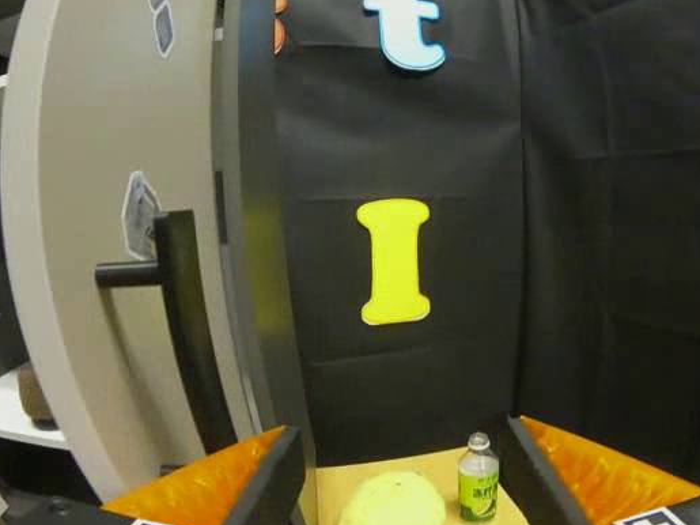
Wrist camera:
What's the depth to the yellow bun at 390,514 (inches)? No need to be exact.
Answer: ~23 in
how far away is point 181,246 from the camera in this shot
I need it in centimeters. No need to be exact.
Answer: ~13 cm
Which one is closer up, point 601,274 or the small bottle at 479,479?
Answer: the small bottle at 479,479
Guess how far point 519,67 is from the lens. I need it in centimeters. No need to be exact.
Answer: ~93 cm
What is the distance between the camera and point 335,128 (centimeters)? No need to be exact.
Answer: ~90 cm
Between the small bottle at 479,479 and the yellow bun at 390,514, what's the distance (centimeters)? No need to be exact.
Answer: ~16 cm
